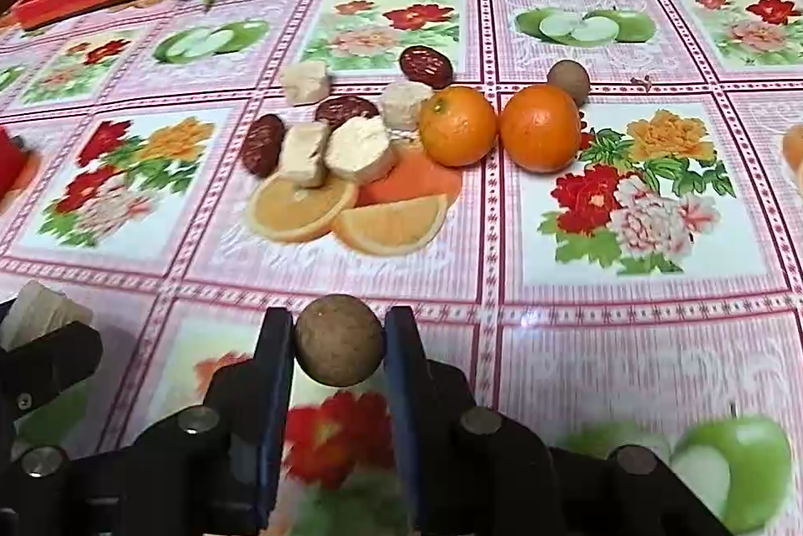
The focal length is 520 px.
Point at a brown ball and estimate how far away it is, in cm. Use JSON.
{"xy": [338, 335], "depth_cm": 10.7}
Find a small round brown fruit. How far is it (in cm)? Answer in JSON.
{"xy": [566, 74], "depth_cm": 18.1}
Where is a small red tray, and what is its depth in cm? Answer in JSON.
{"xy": [44, 2], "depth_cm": 38.1}
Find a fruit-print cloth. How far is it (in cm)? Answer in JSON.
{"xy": [668, 286], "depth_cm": 13.0}
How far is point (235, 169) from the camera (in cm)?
20.6
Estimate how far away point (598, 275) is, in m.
0.140
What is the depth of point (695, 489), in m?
0.090
